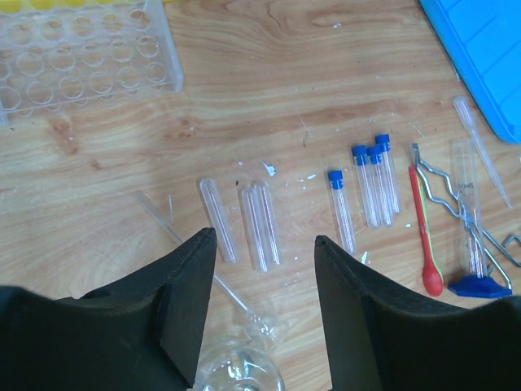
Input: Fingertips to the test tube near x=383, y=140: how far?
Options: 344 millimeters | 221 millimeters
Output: 221 millimeters
